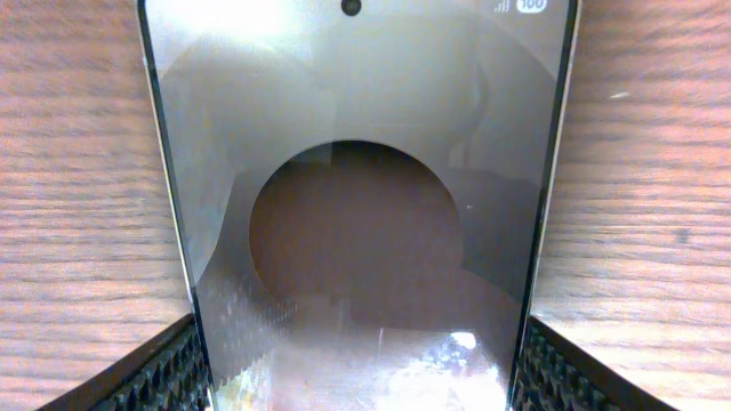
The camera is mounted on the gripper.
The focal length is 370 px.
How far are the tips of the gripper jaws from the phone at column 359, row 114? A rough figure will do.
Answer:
2 in in a straight line.
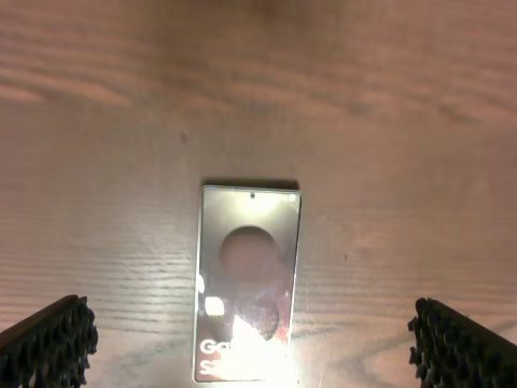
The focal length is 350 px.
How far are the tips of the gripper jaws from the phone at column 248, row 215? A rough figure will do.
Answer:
7 in in a straight line.
